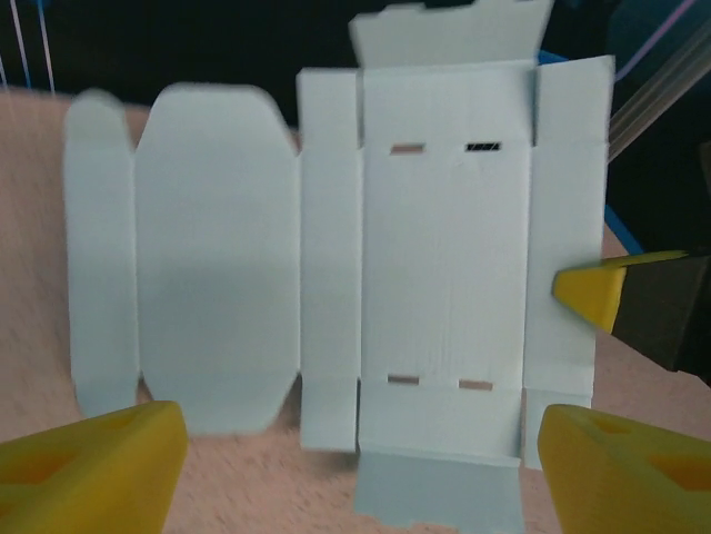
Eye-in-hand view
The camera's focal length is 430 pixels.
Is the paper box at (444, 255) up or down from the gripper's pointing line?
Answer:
down
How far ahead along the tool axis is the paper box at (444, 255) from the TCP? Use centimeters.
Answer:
about 17.0cm
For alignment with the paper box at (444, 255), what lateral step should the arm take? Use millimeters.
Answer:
right 50mm
